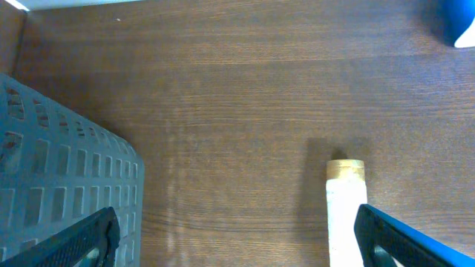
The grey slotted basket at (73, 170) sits 19.6 centimeters from the gripper's fingertips.
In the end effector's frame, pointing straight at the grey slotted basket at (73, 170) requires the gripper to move down.
